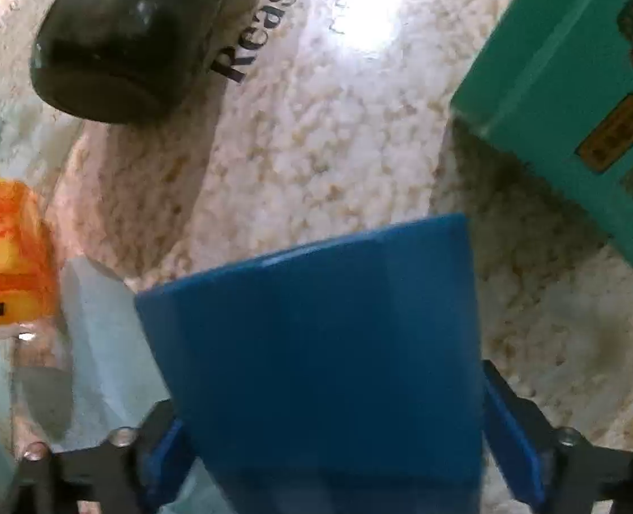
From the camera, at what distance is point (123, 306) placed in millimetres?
104

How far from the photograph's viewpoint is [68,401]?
4.07 inches

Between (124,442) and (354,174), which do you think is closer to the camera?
(124,442)

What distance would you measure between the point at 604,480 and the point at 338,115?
12.2 cm

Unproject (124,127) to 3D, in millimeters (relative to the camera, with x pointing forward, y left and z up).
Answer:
(111, 73, 49)

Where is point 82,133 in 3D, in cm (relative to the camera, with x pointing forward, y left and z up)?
(11.3, 9.7, 5.1)

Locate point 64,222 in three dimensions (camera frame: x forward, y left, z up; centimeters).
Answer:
(11.0, 9.9, 1.5)

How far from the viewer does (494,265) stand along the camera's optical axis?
3.78 inches

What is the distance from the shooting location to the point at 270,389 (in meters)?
0.060

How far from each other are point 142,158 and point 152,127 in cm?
1.2

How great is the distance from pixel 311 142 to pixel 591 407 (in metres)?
0.136

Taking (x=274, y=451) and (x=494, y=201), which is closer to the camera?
(x=274, y=451)

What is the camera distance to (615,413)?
0.283 ft

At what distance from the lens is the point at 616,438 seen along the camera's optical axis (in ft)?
0.279

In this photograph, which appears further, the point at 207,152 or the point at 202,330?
the point at 207,152

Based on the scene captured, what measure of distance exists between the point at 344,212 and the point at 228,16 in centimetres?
9.5

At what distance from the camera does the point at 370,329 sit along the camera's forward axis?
5.7 centimetres

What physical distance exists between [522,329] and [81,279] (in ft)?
0.501

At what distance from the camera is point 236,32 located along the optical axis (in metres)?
0.110

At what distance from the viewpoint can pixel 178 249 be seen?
10.4 centimetres
